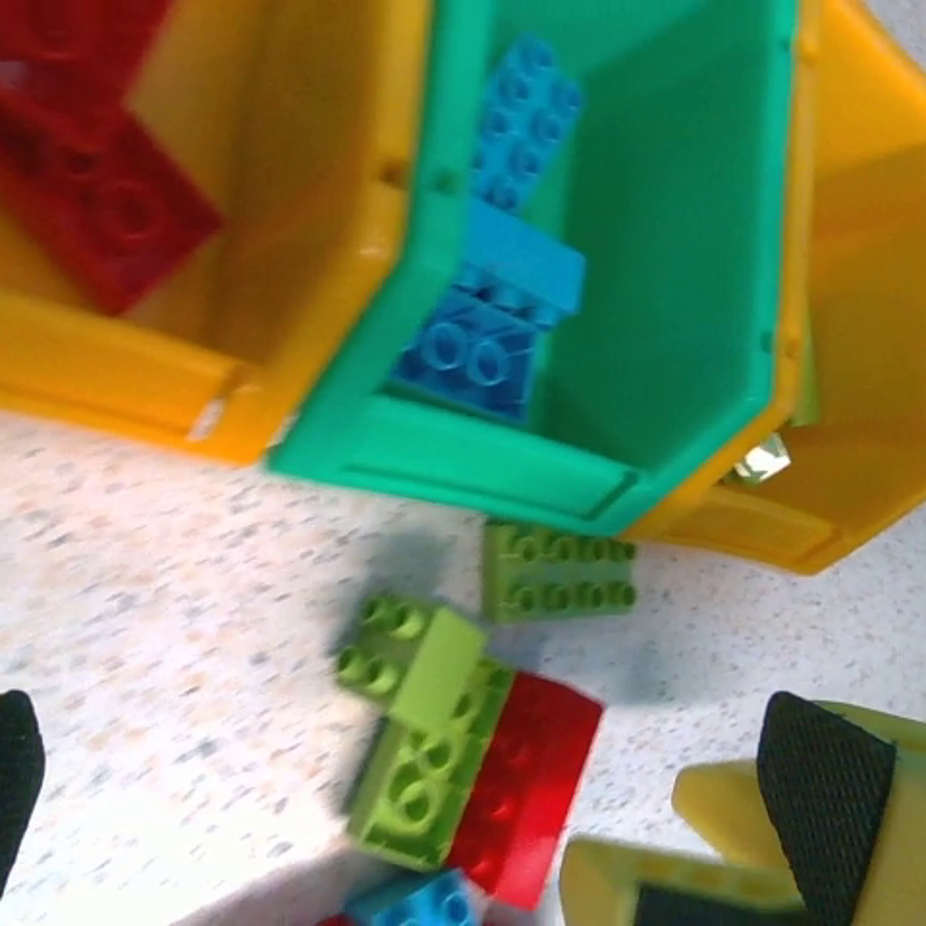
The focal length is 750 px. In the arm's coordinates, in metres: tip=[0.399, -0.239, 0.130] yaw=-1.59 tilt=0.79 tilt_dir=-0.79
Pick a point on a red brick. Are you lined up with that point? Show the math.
Red brick: at (541, 788)
Where the gripper would land, going straight down: (140, 621)
Offset right in the picture: about 0.107 m
Offset up in the picture: about -0.054 m
Picture right, in the arm's axes = (cos(yaw), sin(yaw)) = (cos(-1.59), sin(-1.59)) = (-0.019, -1.000)
Picture up, in the arm's axes = (-sin(yaw), cos(yaw)) = (1.000, -0.019)
Move = offset right * picture right + offset up * picture up = 0.107 * (-0.019, -1.000) + (-0.054) * (1.000, -0.019) = (-0.056, -0.106) m
Goal = tip + move = (0.399, -0.239) + (-0.056, -0.106) = (0.343, -0.345) m
Length of the move = sqrt((-0.056)^2 + (-0.106)^2) = 0.120 m
Lined up (within 0.02 m)? 0.120 >= 0.02, so no
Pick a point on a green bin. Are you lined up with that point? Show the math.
Green bin: at (680, 290)
Where the gripper would land, going straight down: (140, 621)
Offset right in the picture: about 0.145 m
Offset up in the picture: about 0.095 m
Picture right, in the arm's axes = (cos(yaw), sin(yaw)) = (cos(-1.59), sin(-1.59)) = (-0.019, -1.000)
Picture up, in the arm's axes = (-sin(yaw), cos(yaw)) = (1.000, -0.019)
Move = offset right * picture right + offset up * picture up = 0.145 * (-0.019, -1.000) + 0.095 * (1.000, -0.019) = (0.092, -0.147) m
Goal = tip + move = (0.399, -0.239) + (0.092, -0.147) = (0.491, -0.386) m
Length of the move = sqrt(0.092^2 + (-0.147)^2) = 0.173 m
Lined up (within 0.02 m)? 0.173 >= 0.02, so no
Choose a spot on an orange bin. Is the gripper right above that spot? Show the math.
Orange bin: at (882, 290)
Where the gripper would land, going straight down: (140, 621)
Offset right in the picture: about 0.271 m
Offset up in the picture: about 0.114 m
Picture right, in the arm's axes = (cos(yaw), sin(yaw)) = (cos(-1.59), sin(-1.59)) = (-0.019, -1.000)
Picture up, in the arm's axes = (-sin(yaw), cos(yaw)) = (1.000, -0.019)
Move = offset right * picture right + offset up * picture up = 0.271 * (-0.019, -1.000) + 0.114 * (1.000, -0.019) = (0.109, -0.273) m
Goal = tip + move = (0.399, -0.239) + (0.109, -0.273) = (0.508, -0.512) m
Length of the move = sqrt(0.109^2 + (-0.273)^2) = 0.294 m
Lined up (within 0.02 m)? 0.294 >= 0.02, so no
